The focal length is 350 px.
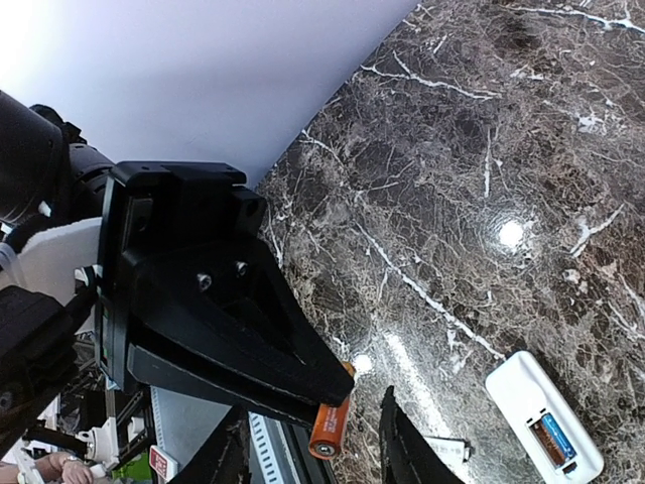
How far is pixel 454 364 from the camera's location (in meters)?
0.298

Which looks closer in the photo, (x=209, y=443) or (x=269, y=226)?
(x=209, y=443)

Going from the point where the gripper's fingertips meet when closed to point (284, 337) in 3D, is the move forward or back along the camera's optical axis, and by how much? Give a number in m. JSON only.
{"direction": "forward", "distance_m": 0.041}

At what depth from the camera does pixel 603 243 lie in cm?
22.7

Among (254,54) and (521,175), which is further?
(254,54)

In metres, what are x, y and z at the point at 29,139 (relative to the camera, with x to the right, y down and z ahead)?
(-0.126, -0.046, 0.113)

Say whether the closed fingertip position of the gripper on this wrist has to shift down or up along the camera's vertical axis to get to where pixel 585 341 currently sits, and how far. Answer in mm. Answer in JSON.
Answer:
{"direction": "down", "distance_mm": 30}

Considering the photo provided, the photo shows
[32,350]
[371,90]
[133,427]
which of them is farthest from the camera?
[133,427]

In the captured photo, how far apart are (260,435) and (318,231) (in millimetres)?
310

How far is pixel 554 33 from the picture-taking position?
300 mm

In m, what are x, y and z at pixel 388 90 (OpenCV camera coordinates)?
(0.116, -0.233, 0.485)

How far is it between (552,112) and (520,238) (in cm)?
14.7

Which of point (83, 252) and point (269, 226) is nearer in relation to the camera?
point (83, 252)

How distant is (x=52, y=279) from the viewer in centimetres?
9.7

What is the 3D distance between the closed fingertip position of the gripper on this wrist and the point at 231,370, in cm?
3.2

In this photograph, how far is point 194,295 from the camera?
0.108 meters

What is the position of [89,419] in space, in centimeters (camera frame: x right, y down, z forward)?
(-204.8, 162.0, 241.6)

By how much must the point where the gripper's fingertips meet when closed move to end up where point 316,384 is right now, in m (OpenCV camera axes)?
(0.001, -0.005, 0.014)

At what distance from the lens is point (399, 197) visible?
0.412 meters

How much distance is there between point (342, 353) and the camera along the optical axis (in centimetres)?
39.9

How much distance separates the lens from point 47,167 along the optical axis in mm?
125

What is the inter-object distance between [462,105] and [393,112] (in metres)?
0.110

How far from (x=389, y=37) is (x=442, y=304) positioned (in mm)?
466

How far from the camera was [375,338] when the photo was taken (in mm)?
372

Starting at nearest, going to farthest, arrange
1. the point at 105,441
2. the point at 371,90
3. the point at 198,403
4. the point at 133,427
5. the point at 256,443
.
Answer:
the point at 256,443 → the point at 371,90 → the point at 198,403 → the point at 133,427 → the point at 105,441

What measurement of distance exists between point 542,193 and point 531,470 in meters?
0.255

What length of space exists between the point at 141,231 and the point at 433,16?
0.570 meters
